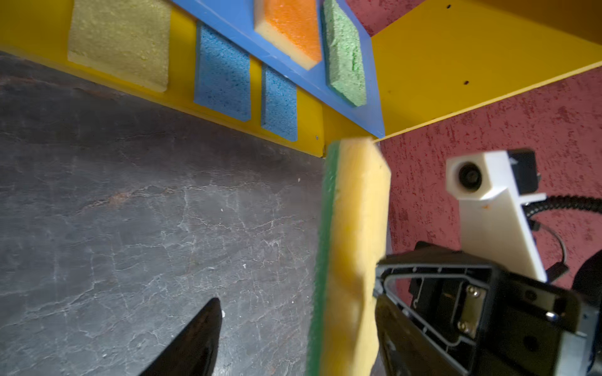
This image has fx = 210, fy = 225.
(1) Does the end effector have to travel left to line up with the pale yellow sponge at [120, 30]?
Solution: Yes
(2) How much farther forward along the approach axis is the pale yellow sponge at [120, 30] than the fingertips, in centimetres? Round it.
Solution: Something like 19 cm.
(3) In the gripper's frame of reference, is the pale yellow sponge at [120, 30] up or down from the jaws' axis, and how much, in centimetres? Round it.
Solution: Move 12 cm up.
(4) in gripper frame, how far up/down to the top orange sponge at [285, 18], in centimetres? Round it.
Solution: It's 13 cm up.
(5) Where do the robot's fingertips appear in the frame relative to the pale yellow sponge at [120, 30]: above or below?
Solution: The robot's fingertips appear below the pale yellow sponge at [120, 30] in the frame.
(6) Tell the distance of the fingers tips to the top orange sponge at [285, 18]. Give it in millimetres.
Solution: 207 mm, roughly.
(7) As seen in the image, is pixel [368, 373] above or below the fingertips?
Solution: In the image, pixel [368, 373] is below the fingertips.
